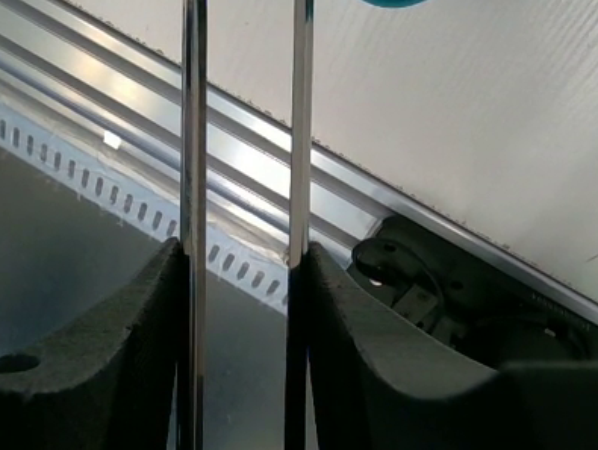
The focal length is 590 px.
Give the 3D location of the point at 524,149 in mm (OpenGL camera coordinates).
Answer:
(102, 35, -274)

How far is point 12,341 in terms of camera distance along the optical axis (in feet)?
1.845

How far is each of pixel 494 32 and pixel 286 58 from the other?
94 mm

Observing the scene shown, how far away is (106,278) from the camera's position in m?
0.443

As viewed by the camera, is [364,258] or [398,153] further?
[364,258]

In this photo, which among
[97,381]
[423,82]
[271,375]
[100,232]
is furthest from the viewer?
[271,375]

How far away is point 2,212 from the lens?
43.7 centimetres

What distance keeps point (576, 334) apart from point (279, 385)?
22.0cm

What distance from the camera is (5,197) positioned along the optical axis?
0.424 metres

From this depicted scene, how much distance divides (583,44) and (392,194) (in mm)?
114

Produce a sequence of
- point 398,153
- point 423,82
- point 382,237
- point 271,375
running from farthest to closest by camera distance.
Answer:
point 271,375
point 382,237
point 398,153
point 423,82

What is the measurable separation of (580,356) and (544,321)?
0.025m

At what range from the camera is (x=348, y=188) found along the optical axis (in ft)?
1.050

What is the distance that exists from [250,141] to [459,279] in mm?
135

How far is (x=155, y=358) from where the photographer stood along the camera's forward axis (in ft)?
0.291

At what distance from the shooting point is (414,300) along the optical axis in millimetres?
346

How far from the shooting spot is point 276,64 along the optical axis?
0.942ft

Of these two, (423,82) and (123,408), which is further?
(423,82)

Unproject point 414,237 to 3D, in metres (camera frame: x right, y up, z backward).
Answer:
(0.060, -0.006, -0.321)

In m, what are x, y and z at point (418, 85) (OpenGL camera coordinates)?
(0.054, 0.064, -0.271)

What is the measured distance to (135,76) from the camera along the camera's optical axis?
318mm

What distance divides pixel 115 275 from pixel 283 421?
17.7 centimetres
